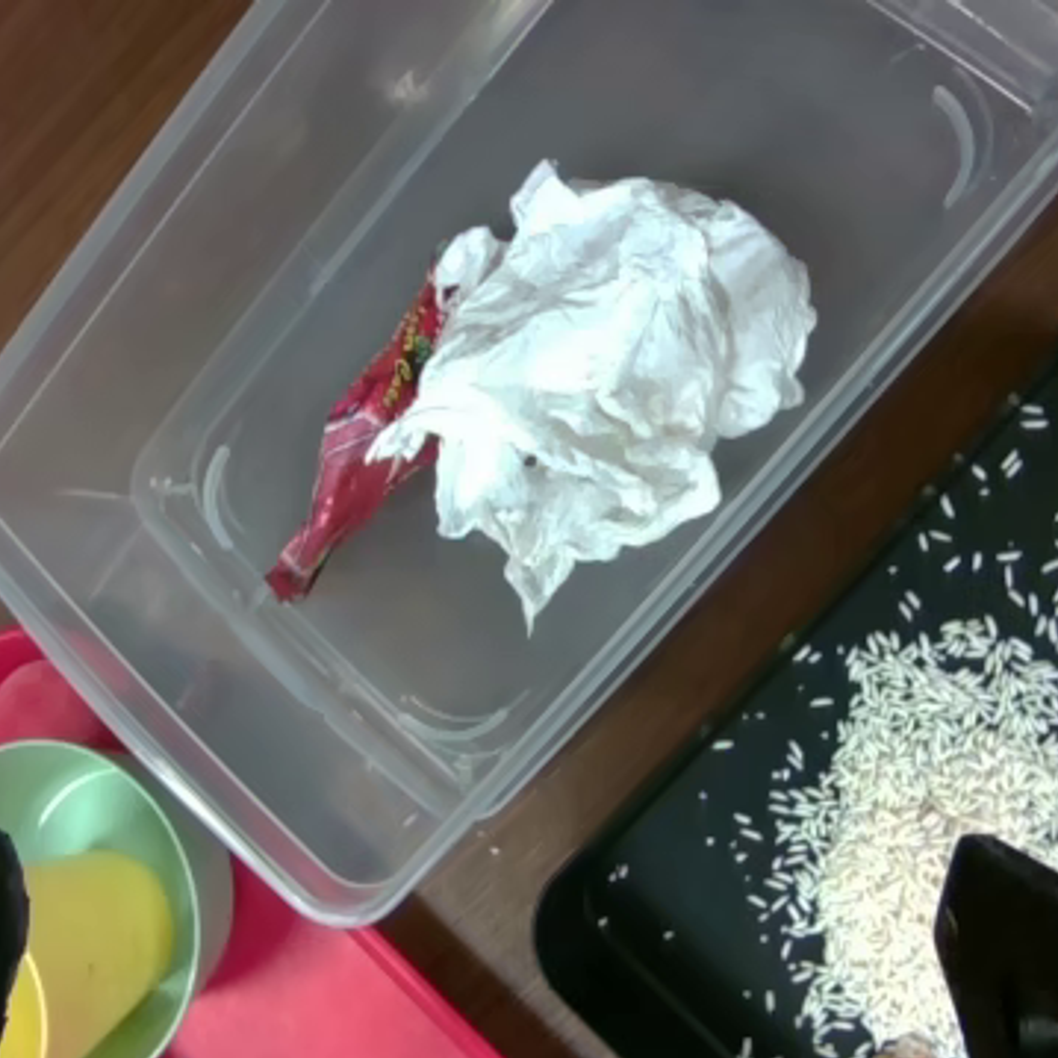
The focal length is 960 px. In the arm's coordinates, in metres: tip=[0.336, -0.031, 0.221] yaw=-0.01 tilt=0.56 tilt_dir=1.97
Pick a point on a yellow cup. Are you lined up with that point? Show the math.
Yellow cup: pixel (98, 944)
Going straight down, the gripper lands at: (653, 687)
Gap right in the picture ~ -0.168 m
Gap up in the picture ~ -0.081 m
Picture right, in the arm's axes = (cos(yaw), sin(yaw)) = (cos(-0.01), sin(-0.01)) = (1.000, -0.010)
Picture up, in the arm's axes = (-sin(yaw), cos(yaw)) = (0.010, 1.000)
Move = gap right * picture right + gap up * picture up = -0.168 * (1.000, -0.010) + (-0.081) * (0.010, 1.000) = (-0.169, -0.079) m
Goal = tip + move = (0.336, -0.031) + (-0.169, -0.079) = (0.167, -0.110) m
Length of the move = sqrt((-0.169)**2 + (-0.079)**2) = 0.187 m
Lined up (within 0.02 m)? 0.187 >= 0.02, so no
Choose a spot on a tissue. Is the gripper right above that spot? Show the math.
Tissue: pixel (617, 358)
Going straight down, the gripper lands at: (653, 687)
Gap right in the picture ~ -0.007 m
Gap up in the picture ~ 0.102 m
Picture right, in the arm's axes = (cos(yaw), sin(yaw)) = (cos(-0.01), sin(-0.01)) = (1.000, -0.010)
Picture up, in the arm's axes = (-sin(yaw), cos(yaw)) = (0.010, 1.000)
Move = gap right * picture right + gap up * picture up = -0.007 * (1.000, -0.010) + 0.102 * (0.010, 1.000) = (-0.006, 0.102) m
Goal = tip + move = (0.336, -0.031) + (-0.006, 0.102) = (0.330, 0.071) m
Length of the move = sqrt((-0.006)**2 + 0.102**2) = 0.102 m
Lined up (within 0.02 m)? 0.102 >= 0.02, so no
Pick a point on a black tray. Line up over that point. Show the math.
Black tray: pixel (661, 968)
Going straight down, the gripper lands at: (653, 687)
Gap right in the picture ~ 0.002 m
Gap up in the picture ~ -0.092 m
Picture right, in the arm's axes = (cos(yaw), sin(yaw)) = (cos(-0.01), sin(-0.01)) = (1.000, -0.010)
Picture up, in the arm's axes = (-sin(yaw), cos(yaw)) = (0.010, 1.000)
Move = gap right * picture right + gap up * picture up = 0.002 * (1.000, -0.010) + (-0.092) * (0.010, 1.000) = (0.001, -0.092) m
Goal = tip + move = (0.336, -0.031) + (0.001, -0.092) = (0.337, -0.123) m
Length of the move = sqrt(0.001**2 + (-0.092)**2) = 0.092 m
Already lined up (within 0.02 m)? 0.092 >= 0.02, so no
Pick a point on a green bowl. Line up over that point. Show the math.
Green bowl: pixel (48, 791)
Going straight down, the gripper lands at: (653, 687)
Gap right in the picture ~ -0.212 m
Gap up in the picture ~ -0.041 m
Picture right, in the arm's axes = (cos(yaw), sin(yaw)) = (cos(-0.01), sin(-0.01)) = (1.000, -0.010)
Picture up, in the arm's axes = (-sin(yaw), cos(yaw)) = (0.010, 1.000)
Move = gap right * picture right + gap up * picture up = -0.212 * (1.000, -0.010) + (-0.041) * (0.010, 1.000) = (-0.212, -0.039) m
Goal = tip + move = (0.336, -0.031) + (-0.212, -0.039) = (0.124, -0.070) m
Length of the move = sqrt((-0.212)**2 + (-0.039)**2) = 0.216 m
Already lined up (within 0.02 m)? 0.216 >= 0.02, so no
